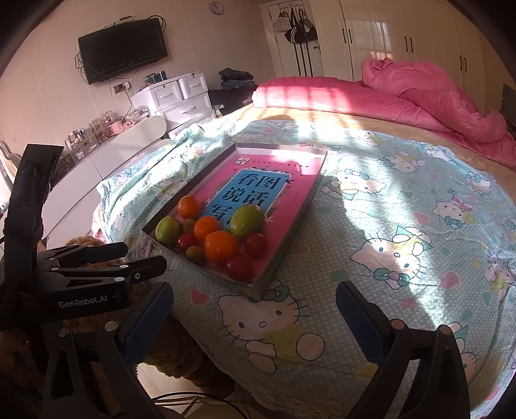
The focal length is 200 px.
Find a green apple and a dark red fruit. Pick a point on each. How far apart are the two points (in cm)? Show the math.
Green apple: pixel (248, 219), depth: about 25.2 cm
Dark red fruit: pixel (255, 245), depth: about 24.0 cm
Offset in the image plane: about 3.3 cm
Depth offset = 25.2 - 24.0 = 1.2 cm
Distance = sqrt(offset in the image plane^2 + depth offset^2) = sqrt(3.3^2 + 1.2^2) = 3.5 cm
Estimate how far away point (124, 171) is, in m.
0.592
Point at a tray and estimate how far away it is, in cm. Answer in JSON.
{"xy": [271, 176], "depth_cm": 36.9}
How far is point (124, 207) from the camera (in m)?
0.403
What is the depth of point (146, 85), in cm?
115.5
